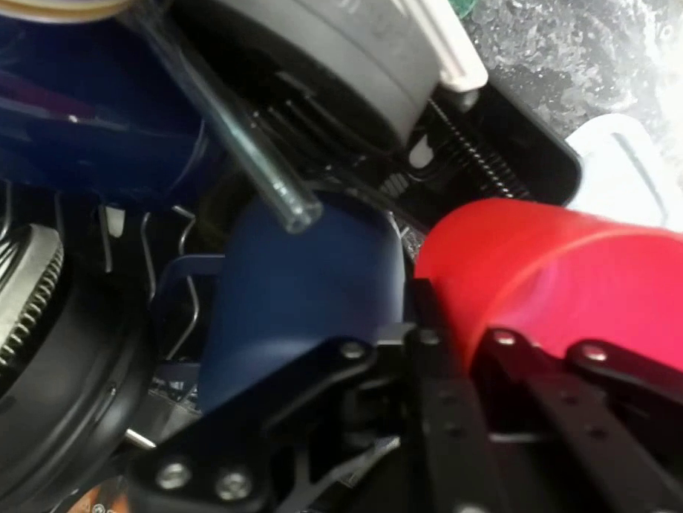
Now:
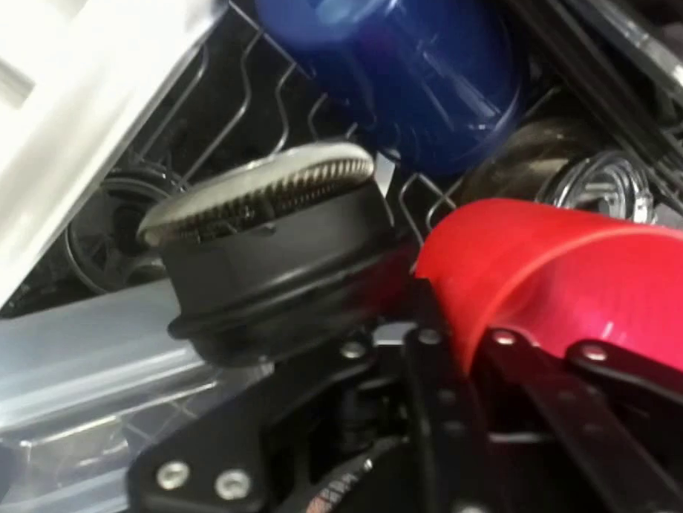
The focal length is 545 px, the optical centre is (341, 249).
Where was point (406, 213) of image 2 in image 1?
[155, 242]
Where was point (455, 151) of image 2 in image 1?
[149, 192]
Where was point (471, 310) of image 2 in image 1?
on the gripper
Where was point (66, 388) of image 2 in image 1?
out of view
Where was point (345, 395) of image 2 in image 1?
on the gripper
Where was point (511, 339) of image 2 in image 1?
on the gripper
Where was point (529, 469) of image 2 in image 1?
on the gripper
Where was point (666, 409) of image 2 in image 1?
on the gripper
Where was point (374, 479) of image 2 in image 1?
on the gripper
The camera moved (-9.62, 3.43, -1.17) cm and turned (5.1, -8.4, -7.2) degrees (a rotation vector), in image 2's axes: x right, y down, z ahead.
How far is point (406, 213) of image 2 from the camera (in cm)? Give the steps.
In image 1: (155, 242)
Lens distortion: small
Without the rotation = (155, 242) rotated by (-5.1, 8.4, 7.2) degrees = (239, 272)
Shift in x = 239 - 406 = -167 px
Pixels from centre = 239 - 341 = -102 px
Depth = (focal length * move right - pixels from centre * move ahead) / shift = (545 * (-9.62) - (-102) * (-1.17)) / (-167) = (-5242.9 - 119.34) / (-167) = -5362.24 / (-167) = 32.1 cm
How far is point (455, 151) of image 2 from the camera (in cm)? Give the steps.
In image 1: (149, 192)
Lens distortion: small
Without the rotation = (149, 192) rotated by (-5.1, 8.4, 7.2) degrees = (241, 224)
Shift in x = 241 - 455 = -214 px
Pixels from centre = 241 - 341 = -100 px
Depth = (focal length * move right - pixels from centre * move ahead) / shift = (545 * (-9.62) - (-100) * (-1.17)) / (-214) = (-5242.9 - 117) / (-214) = -5359.9 / (-214) = 25.0 cm
